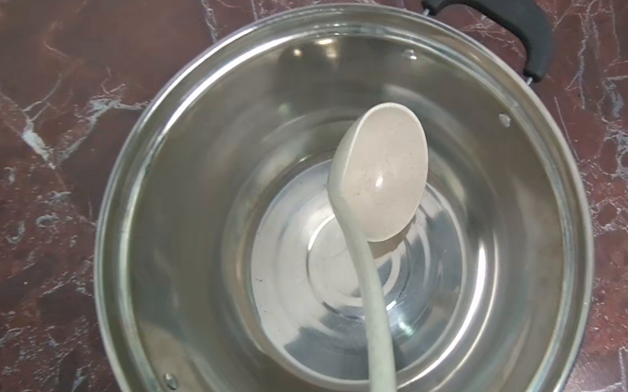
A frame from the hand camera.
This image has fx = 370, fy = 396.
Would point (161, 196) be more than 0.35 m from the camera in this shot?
No.
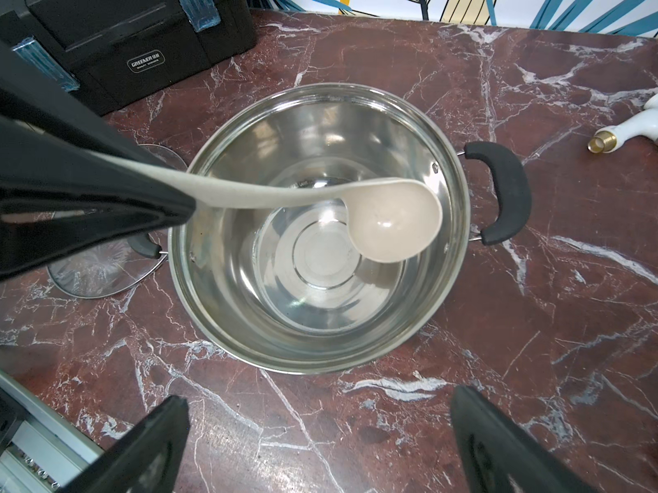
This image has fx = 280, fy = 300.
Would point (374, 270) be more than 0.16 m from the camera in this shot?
Yes.
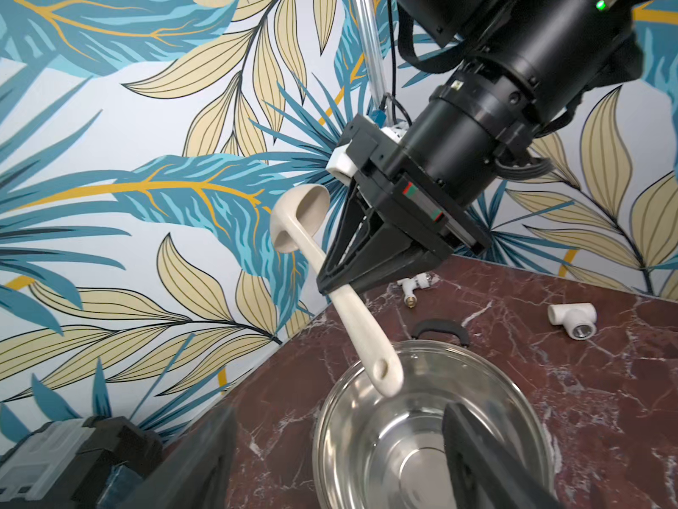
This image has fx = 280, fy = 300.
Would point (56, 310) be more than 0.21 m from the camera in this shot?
Yes.
